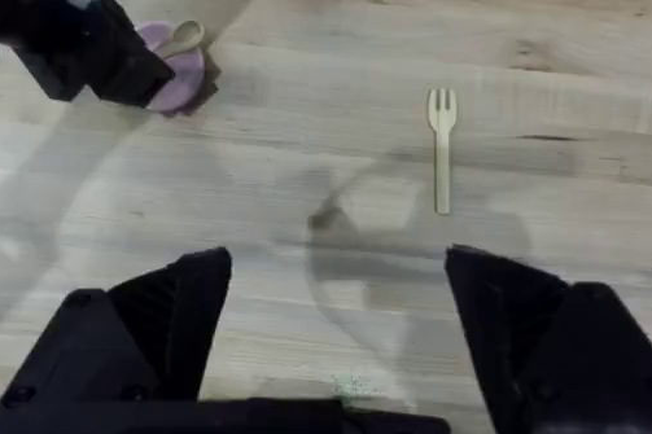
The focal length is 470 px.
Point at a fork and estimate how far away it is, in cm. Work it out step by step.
Position in the image: (442, 108)
Endpoints: (442, 88), (442, 214)
Size in pixels = 214 − 88 = 126 px
True size ≈ 11.4 cm
Distance = focal length × true size / size in pixels = 470 × 11.4 / 126 = 42.5 cm
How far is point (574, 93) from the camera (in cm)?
42.6
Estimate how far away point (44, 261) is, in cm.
46.0
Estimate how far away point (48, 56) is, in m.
0.290
